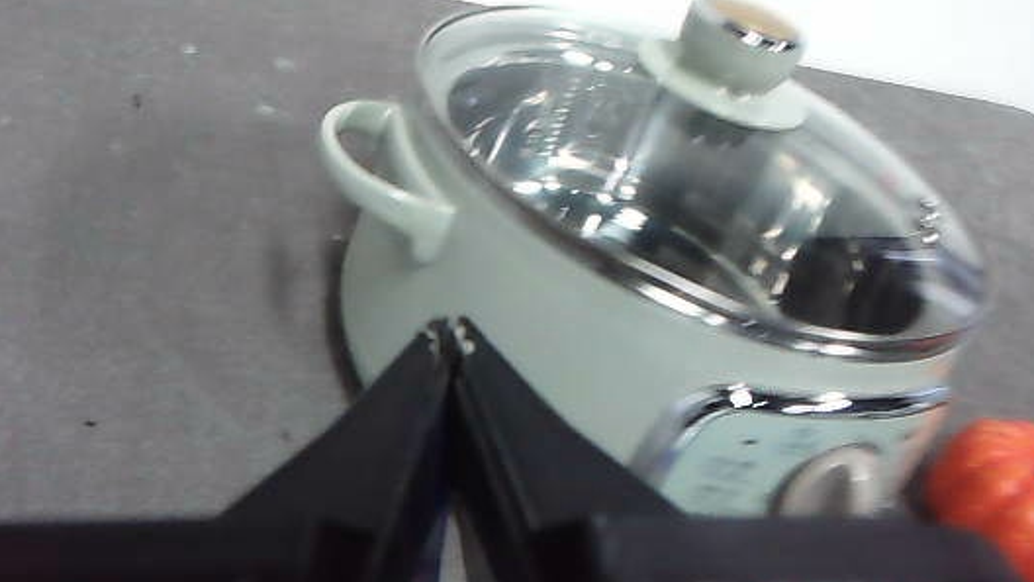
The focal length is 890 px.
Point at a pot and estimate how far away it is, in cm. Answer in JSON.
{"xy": [698, 255], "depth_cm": 45.5}
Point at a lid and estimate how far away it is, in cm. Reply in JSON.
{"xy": [854, 243], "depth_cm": 39.9}
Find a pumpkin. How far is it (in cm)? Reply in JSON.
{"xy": [993, 485], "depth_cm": 39.2}
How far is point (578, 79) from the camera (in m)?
0.447
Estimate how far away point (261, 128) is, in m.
0.546
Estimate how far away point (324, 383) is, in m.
0.384
